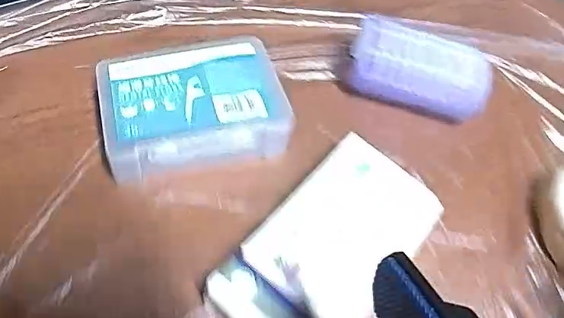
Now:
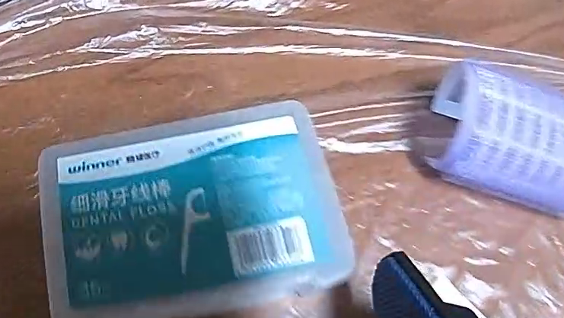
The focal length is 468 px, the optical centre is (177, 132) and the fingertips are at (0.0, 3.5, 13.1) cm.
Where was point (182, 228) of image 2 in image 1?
[186, 98]
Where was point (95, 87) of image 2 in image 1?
[125, 43]
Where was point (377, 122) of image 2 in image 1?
[316, 62]
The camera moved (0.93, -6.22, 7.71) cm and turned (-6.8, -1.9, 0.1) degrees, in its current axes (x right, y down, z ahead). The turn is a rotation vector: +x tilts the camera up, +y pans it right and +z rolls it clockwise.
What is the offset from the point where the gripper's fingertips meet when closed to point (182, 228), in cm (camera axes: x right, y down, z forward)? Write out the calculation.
In image 1: (186, 98)
Lens distortion: small
Without the rotation = (186, 98) rotated by (6.8, 1.9, -0.1) degrees = (202, 41)
Disparity in y = 41 - 228 = -187 px
Pixels from centre = 41 - 132 = -91 px
Depth = (focal length * move down - pixels from centre * move ahead) / disparity = (468 * (-6.22) - (-91) * 7.71) / (-187) = (-2910.96 - (-701.61)) / (-187) = -2209.35 / (-187) = 11.8 cm
Right of the camera = (x - centre x) * depth / focal length = (182 - 177) * 11.8 / 468 = 0.1 cm
Down from the camera = (y - centre y) * depth / focal length = (228 - 132) * 11.8 / 468 = 2.4 cm
From the fingertips = (right, down, depth) - fingertips = (0.1, 2.4, 11.8) - (0.0, 3.5, 13.1) = (0.1, -1.1, -1.3) cm
Between the fingers? maybe
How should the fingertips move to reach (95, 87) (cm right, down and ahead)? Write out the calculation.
In image 1: (125, 43)
Lens distortion: small
Without the rotation = (125, 43) rotated by (6.8, 1.9, -0.1) degrees = (139, -16)
Disparity in y = -16 - 87 = -103 px
Pixels from centre = -16 - 132 = -148 px
Depth = (focal length * move down - pixels from centre * move ahead) / disparity = (468 * (-6.22) - (-148) * 7.71) / (-103) = (-2910.96 - (-1141.08)) / (-103) = -1769.88 / (-103) = 17.2 cm
Right of the camera = (x - centre x) * depth / focal length = (95 - 177) * 17.2 / 468 = -3.0 cm
Down from the camera = (y - centre y) * depth / focal length = (87 - 132) * 17.2 / 468 = -1.7 cm
From the fingertips = (right, down, depth) - fingertips = (-3.0, -1.7, 17.2) - (0.0, 3.5, 13.1) = (-3.0, -5.2, 4.1) cm
Between the fingers? no
